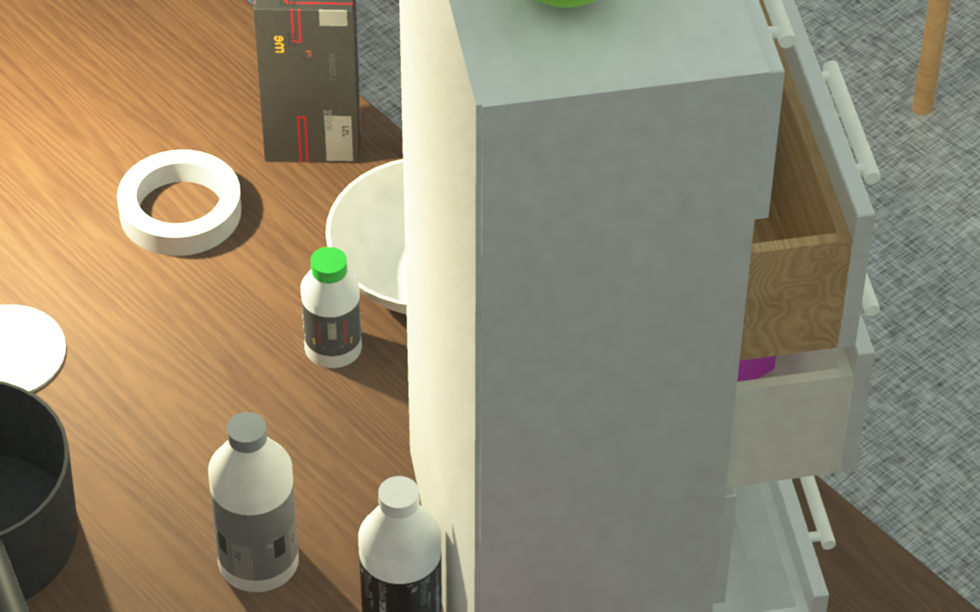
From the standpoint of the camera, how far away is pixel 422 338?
215.5 centimetres

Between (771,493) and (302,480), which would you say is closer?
(771,493)

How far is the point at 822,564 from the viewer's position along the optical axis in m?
2.30

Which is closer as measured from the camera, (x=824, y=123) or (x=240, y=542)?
(x=824, y=123)

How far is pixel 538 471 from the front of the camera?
6.329ft

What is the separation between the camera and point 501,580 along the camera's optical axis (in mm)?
2012

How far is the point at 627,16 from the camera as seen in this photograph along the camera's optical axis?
172.1 centimetres

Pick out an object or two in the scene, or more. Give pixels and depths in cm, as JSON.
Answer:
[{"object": "bottle", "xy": [400, 553], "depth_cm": 213.3}, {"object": "box", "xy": [308, 79], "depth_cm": 252.3}]

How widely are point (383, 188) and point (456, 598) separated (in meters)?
0.50

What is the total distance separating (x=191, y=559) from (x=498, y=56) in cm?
73.8

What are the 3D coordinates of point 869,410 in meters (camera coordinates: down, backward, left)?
(0.127, -3.469, -0.460)

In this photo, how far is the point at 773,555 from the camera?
86.25 inches

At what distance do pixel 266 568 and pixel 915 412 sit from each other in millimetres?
1398

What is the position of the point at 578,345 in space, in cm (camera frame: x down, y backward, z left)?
(2.5, -184.0, -5.7)

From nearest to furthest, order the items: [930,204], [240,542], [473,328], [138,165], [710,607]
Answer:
[473,328], [710,607], [240,542], [138,165], [930,204]

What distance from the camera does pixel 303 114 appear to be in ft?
8.38

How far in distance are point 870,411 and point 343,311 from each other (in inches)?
48.65

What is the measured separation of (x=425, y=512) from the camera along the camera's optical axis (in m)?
2.15
